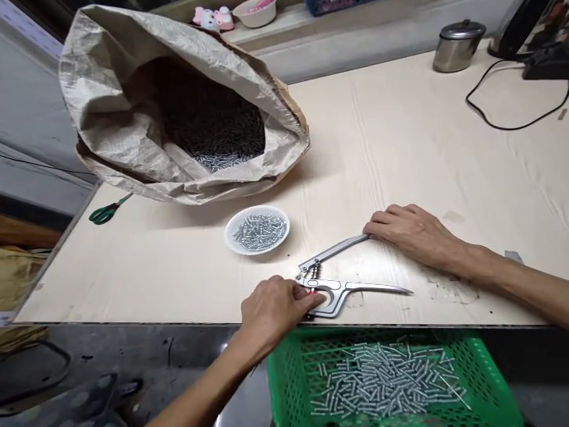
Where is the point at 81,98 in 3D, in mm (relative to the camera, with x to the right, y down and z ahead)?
(-253, -194, 325)

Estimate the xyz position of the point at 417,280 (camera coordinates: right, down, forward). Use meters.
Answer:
(0.180, 0.121, 0.333)

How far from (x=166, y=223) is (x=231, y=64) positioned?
0.414 m

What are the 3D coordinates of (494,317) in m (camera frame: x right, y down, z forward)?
(0.248, 0.164, 0.287)

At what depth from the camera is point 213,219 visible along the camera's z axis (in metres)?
0.526

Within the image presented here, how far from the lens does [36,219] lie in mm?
1272

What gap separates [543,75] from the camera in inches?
17.20

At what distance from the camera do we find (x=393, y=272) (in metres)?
0.348

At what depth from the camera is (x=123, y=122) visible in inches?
15.85

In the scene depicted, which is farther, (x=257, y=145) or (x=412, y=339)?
(x=257, y=145)

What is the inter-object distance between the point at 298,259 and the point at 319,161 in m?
0.270

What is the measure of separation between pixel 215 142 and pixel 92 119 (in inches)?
8.64

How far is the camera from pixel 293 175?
517mm

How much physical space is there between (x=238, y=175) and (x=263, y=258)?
7.52 inches

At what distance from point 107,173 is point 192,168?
13.7 centimetres

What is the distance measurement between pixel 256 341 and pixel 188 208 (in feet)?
1.308

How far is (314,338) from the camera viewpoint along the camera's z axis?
0.415 metres

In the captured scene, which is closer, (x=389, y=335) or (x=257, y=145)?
(x=389, y=335)

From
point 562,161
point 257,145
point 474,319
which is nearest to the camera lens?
point 474,319

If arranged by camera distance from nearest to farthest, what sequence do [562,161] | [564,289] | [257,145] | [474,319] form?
[564,289], [474,319], [562,161], [257,145]

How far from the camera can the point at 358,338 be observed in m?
0.400

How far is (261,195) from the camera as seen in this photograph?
507 millimetres

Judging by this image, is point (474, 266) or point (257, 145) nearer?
point (474, 266)
